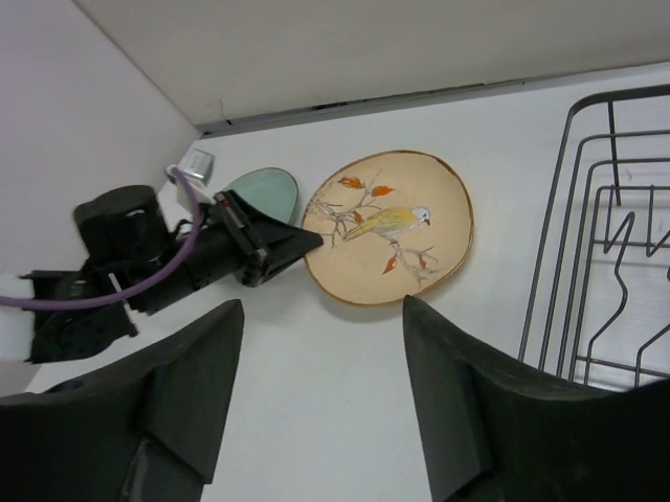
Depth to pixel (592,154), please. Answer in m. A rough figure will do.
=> The camera is 0.43 meters from pixel (592,154).
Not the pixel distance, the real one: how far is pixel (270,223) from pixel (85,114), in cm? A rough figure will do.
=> I get 53 centimeters.
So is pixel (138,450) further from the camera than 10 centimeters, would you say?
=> no
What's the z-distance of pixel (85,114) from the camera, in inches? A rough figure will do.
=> The camera is 30 inches from pixel (85,114).
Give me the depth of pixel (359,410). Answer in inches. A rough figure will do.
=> 15 inches, roughly.
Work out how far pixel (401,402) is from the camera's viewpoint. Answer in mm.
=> Pixel (401,402) sits about 376 millimeters away.
